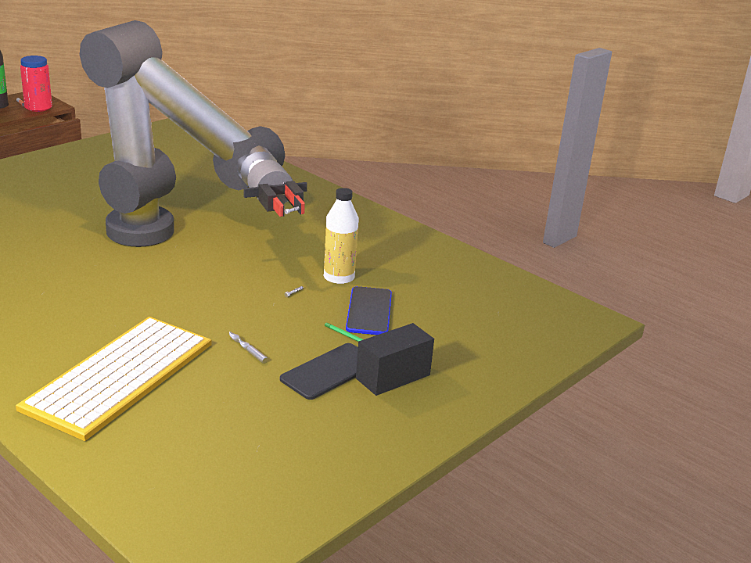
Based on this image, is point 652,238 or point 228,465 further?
point 652,238

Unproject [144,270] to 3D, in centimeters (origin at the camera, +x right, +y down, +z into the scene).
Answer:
(-43.3, -2.0, 181.5)

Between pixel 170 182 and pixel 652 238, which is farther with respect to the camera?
pixel 652 238

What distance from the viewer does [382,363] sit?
1.498 m

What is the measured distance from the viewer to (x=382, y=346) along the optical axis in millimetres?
1516

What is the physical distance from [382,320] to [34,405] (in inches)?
23.49

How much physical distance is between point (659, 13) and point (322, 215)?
285.1 cm

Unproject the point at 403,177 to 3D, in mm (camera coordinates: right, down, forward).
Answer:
(130, -488, 4530)

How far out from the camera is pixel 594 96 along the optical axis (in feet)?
12.279

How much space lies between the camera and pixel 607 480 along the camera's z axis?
272.6cm

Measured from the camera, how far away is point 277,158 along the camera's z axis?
1961 mm

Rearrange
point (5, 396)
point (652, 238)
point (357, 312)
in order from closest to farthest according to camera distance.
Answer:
point (5, 396)
point (357, 312)
point (652, 238)

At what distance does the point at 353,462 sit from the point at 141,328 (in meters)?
0.465

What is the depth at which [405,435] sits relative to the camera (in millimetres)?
1439

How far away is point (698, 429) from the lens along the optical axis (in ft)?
9.730

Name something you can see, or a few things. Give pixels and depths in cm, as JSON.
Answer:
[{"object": "bottle", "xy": [341, 239], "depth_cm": 178.2}, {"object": "phone", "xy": [323, 372], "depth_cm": 155.3}]

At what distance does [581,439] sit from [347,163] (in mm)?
2157

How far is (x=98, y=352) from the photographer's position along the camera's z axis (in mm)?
1547
